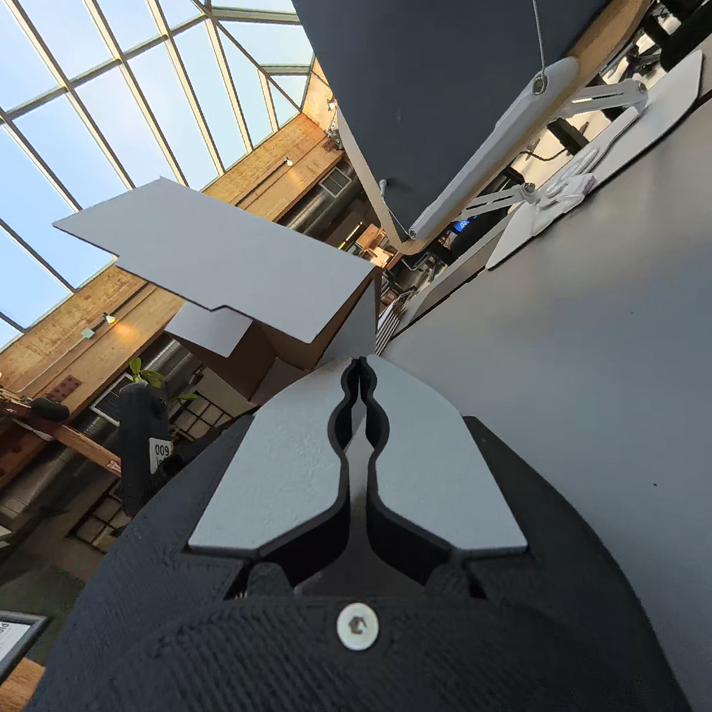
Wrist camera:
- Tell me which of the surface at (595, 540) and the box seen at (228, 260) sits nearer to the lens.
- Pretty sure it's the surface at (595, 540).
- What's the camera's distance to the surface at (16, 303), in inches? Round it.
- Somewhere near 194 in.
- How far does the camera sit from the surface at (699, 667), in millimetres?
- Roughly 77 mm from the viewpoint.
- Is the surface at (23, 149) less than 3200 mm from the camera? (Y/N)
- N
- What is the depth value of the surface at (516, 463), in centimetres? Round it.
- 8 cm or so.
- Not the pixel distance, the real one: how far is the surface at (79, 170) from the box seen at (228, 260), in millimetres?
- That's roughly 6545 mm.
